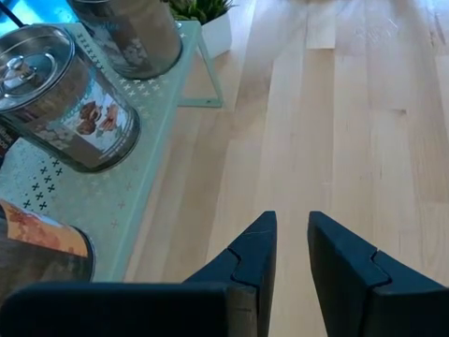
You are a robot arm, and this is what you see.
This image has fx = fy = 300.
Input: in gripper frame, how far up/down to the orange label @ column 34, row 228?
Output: down by 3.8 centimetres
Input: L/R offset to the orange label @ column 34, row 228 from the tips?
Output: left by 14.7 centimetres
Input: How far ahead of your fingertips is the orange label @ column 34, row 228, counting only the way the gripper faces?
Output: 6.0 centimetres
